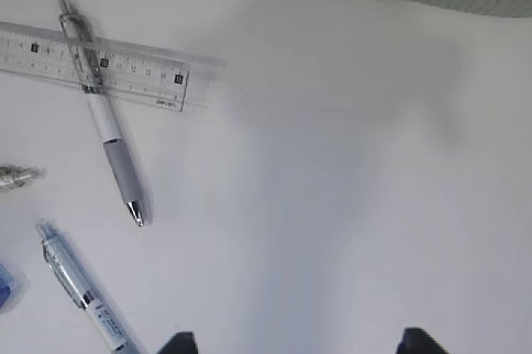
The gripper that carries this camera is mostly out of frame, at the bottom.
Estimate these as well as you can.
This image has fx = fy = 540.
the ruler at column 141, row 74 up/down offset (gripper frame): 0.025 m up
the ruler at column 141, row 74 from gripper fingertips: 0.255 m
